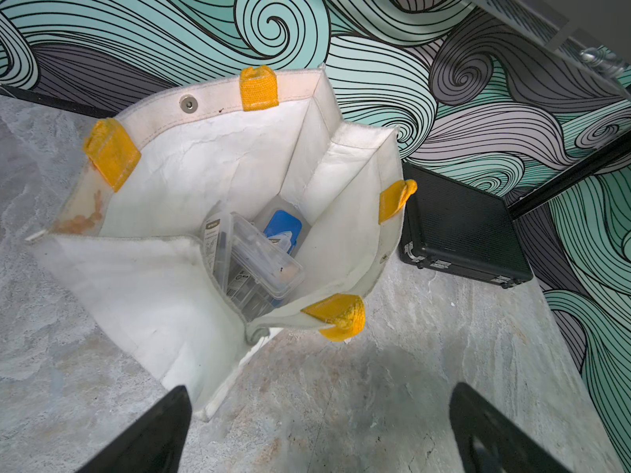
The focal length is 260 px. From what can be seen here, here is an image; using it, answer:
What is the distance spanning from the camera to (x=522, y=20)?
24.1 centimetres

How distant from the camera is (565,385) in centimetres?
52.7

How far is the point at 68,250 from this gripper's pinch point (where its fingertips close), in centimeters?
14.8

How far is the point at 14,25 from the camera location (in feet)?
1.161

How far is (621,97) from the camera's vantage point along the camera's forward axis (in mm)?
502

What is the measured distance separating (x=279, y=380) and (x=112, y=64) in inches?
19.05

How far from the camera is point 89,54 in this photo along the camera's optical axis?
386mm

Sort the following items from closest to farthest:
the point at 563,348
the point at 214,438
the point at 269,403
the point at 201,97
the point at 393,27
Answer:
the point at 201,97 → the point at 214,438 → the point at 269,403 → the point at 393,27 → the point at 563,348

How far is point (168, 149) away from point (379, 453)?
0.420 m

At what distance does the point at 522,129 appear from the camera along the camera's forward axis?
1.813 feet

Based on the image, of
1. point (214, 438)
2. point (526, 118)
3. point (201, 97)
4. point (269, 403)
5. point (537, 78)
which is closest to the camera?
point (201, 97)

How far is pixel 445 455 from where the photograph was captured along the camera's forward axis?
376mm

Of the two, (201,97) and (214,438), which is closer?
(201,97)

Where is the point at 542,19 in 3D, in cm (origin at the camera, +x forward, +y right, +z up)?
(24.0, 20.6, 18.5)

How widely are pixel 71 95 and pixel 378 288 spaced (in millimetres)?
578

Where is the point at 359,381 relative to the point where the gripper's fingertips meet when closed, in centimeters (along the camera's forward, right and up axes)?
(28.8, 6.2, -14.6)

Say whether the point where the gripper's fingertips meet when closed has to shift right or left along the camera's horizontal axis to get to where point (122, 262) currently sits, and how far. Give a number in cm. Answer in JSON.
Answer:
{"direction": "left", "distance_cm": 11.6}

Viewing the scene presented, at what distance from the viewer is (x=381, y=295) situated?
0.464 meters

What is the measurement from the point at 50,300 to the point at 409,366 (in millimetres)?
481

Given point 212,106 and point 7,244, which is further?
point 7,244

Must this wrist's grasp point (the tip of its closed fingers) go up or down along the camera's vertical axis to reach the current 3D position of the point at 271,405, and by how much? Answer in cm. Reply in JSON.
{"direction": "down", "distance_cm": 14.6}

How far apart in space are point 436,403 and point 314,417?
0.206 meters

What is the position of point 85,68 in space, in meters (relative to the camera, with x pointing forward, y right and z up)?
(0.399, -0.335, 0.231)

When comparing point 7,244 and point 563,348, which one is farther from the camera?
point 563,348

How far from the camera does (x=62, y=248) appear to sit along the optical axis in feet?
0.461

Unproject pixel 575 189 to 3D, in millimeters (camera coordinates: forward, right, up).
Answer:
(655, 656, 112)

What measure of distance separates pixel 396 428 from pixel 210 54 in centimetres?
57.4
